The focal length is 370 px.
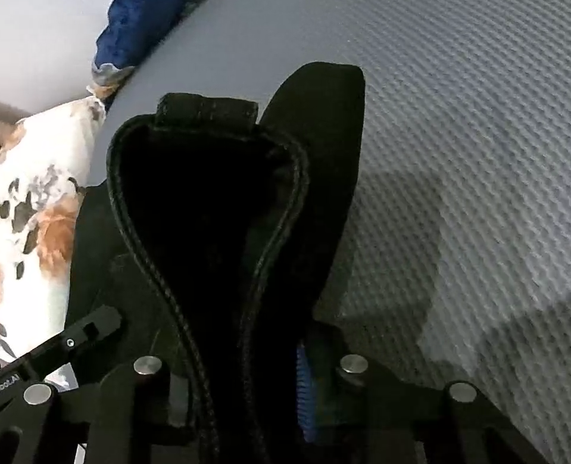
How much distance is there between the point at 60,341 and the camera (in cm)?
19.3

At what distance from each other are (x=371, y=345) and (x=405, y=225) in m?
0.06

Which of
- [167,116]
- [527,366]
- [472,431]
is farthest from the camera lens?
[527,366]

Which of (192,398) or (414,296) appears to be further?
(414,296)

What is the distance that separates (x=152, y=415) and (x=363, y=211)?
0.16 m

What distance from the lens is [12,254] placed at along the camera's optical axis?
63.7 cm

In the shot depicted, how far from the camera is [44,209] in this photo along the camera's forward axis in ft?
2.10

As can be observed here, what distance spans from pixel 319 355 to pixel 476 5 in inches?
8.14

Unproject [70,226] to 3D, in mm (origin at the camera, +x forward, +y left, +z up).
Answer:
(637, 421, 4)

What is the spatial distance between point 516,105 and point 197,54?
1.267 feet

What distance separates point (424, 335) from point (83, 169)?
28.17 inches

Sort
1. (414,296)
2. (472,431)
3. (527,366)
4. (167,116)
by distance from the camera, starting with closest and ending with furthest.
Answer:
(472,431), (167,116), (527,366), (414,296)

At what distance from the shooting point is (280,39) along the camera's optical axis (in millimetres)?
294

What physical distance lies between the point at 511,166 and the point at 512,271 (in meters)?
0.05

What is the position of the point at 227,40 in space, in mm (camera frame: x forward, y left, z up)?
(365, 61, 212)

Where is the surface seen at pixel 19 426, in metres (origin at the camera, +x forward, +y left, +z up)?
(0.053, 0.053, -0.042)

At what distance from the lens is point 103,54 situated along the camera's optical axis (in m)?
0.56

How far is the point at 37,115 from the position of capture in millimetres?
743

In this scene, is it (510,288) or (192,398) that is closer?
(192,398)

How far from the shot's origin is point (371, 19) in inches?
8.76

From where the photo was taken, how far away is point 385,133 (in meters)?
0.20

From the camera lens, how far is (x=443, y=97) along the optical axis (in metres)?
0.18
